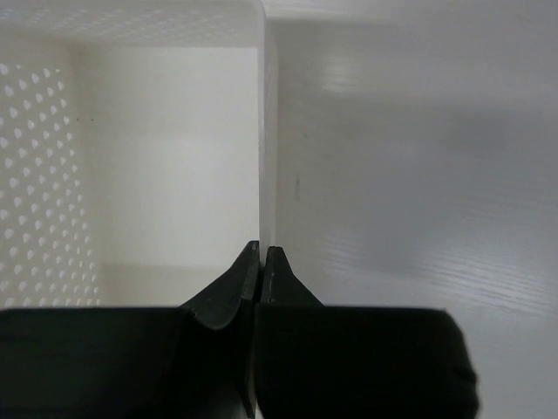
**distance camera the white tray seen at (52, 175)
No need to be exact.**
18 centimeters.

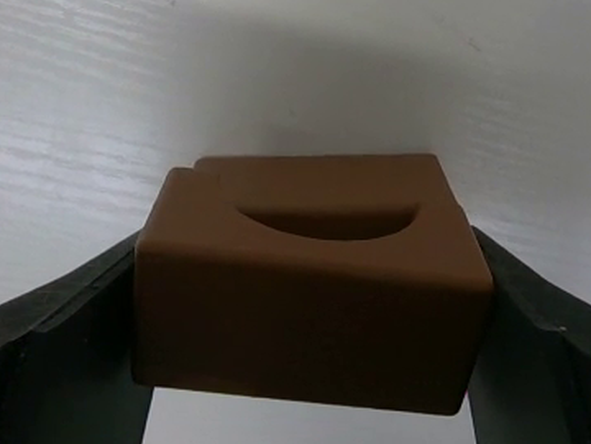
**distance camera the reddish-brown wood block seen at (311, 285)
No need to be exact.**
11 centimeters.

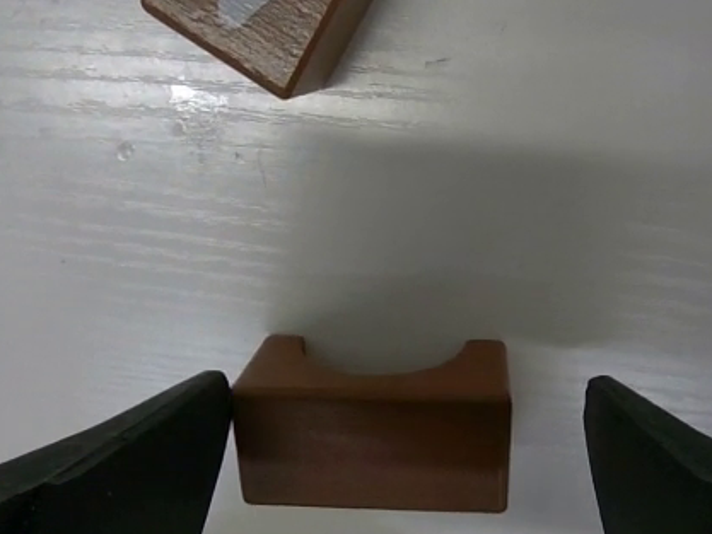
**distance camera the spot at pixel (627, 256)
No need to be exact.**
15 centimeters.

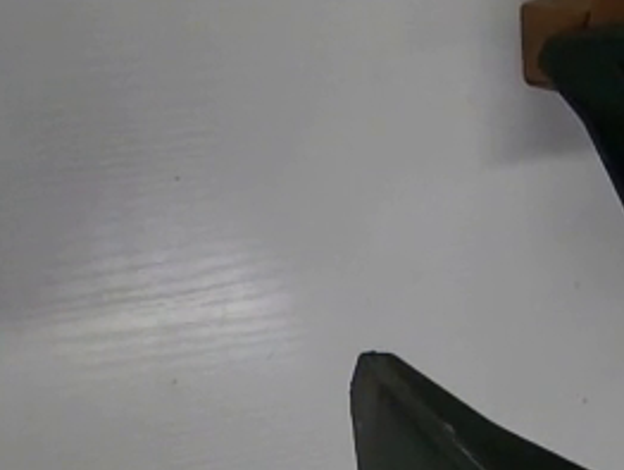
**distance camera the spot at pixel (291, 15)
No need to be exact.**
29 centimeters.

